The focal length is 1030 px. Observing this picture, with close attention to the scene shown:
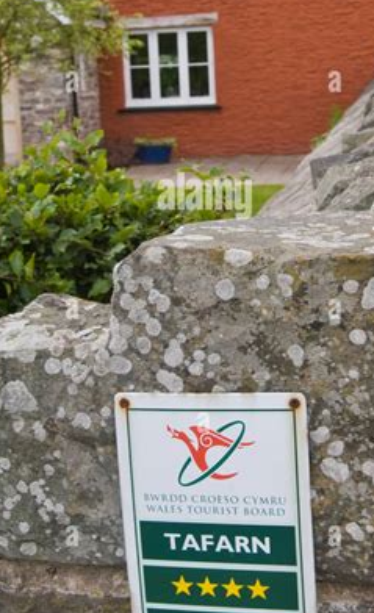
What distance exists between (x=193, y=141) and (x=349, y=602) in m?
17.9

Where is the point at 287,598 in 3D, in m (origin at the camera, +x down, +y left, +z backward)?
(0.60, -0.21, -2.18)

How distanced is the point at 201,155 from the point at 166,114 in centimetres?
102

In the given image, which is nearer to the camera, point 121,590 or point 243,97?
point 121,590

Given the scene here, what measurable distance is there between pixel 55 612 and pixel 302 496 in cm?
65

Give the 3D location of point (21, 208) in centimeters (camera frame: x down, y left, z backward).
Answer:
(-35, 60, -371)

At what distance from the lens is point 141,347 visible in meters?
2.13

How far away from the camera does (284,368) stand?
2.05 metres

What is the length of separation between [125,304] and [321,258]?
1.37ft

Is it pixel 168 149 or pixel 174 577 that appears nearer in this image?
pixel 174 577

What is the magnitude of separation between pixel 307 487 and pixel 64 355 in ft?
1.92

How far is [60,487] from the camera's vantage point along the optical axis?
89.6 inches

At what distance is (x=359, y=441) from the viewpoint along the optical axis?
2.06 metres

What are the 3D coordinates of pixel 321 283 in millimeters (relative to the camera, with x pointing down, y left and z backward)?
(-44, -262, -2001)

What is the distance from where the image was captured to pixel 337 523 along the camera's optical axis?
2.12m

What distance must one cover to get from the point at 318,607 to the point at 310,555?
13 cm

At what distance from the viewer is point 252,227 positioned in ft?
7.56

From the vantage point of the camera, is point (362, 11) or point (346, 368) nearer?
point (346, 368)

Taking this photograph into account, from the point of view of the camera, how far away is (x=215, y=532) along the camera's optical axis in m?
2.21

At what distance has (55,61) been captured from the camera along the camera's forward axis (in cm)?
1807

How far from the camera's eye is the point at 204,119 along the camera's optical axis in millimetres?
19550
